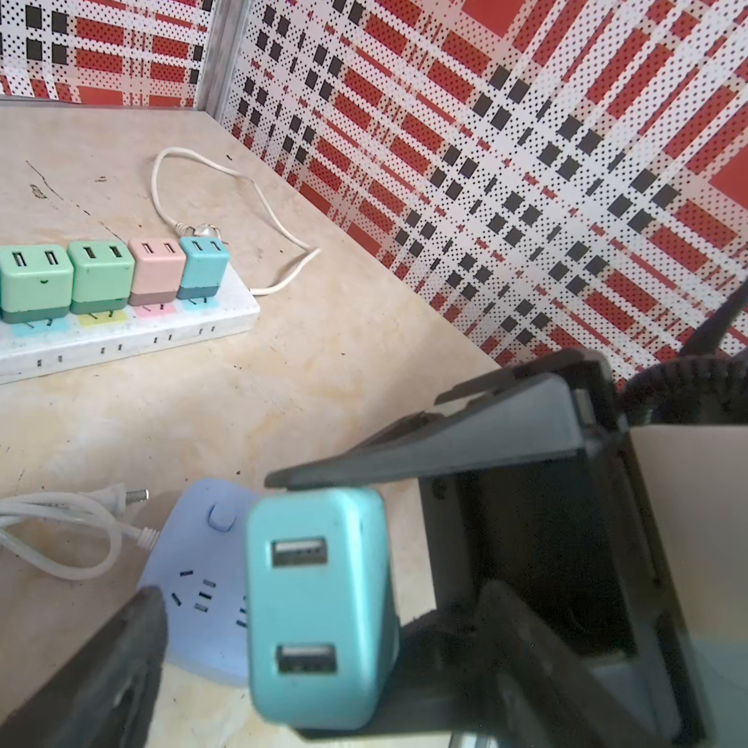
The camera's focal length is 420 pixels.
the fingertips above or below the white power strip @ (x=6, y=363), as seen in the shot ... Below.
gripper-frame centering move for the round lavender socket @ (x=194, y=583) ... Left: 0.070 m; down: 0.121 m.
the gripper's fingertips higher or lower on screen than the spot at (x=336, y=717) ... Higher.
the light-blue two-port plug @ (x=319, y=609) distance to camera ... 0.082 m.
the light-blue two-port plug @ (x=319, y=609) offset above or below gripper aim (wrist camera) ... Up: 0.012 m.
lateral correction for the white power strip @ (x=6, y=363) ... Left.
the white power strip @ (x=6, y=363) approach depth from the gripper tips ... 0.188 m.
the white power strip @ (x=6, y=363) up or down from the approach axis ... Down.
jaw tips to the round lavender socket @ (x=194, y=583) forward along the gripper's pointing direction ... 0.102 m.
